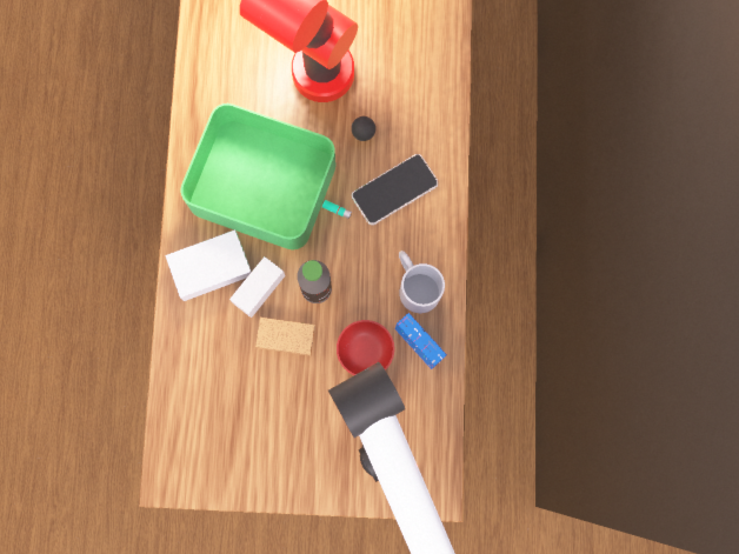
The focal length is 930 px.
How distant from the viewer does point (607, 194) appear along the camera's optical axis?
1779 mm

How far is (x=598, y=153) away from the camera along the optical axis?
186.4cm

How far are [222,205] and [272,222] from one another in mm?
91

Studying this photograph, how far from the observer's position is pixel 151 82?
2560 mm

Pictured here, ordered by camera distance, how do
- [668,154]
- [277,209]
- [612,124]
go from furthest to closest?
[612,124] → [277,209] → [668,154]

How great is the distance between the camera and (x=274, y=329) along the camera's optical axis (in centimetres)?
152.3

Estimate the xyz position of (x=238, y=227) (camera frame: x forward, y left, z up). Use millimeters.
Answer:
(1546, 220, 83)

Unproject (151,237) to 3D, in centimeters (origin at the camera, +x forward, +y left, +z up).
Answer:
(247.8, 58.8, 10.8)

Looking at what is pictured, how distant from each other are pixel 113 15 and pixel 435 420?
5.482 feet

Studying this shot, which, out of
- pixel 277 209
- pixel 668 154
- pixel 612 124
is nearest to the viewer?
pixel 668 154

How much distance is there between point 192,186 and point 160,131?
103.7 cm

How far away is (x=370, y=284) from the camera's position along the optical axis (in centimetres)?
156.5

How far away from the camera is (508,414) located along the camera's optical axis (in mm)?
2403

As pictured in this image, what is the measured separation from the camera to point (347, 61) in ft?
5.258

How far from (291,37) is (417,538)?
67.7 centimetres

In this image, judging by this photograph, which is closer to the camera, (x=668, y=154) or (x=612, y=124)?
(x=668, y=154)

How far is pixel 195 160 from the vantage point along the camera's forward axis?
5.027ft

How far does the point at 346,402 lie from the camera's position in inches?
35.34

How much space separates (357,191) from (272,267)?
0.202m

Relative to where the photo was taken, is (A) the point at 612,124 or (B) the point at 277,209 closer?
(B) the point at 277,209

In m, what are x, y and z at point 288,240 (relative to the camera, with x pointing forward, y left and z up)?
(1.506, 0.131, 0.059)

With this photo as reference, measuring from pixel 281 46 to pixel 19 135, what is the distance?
1.198m

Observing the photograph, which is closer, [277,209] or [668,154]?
[668,154]
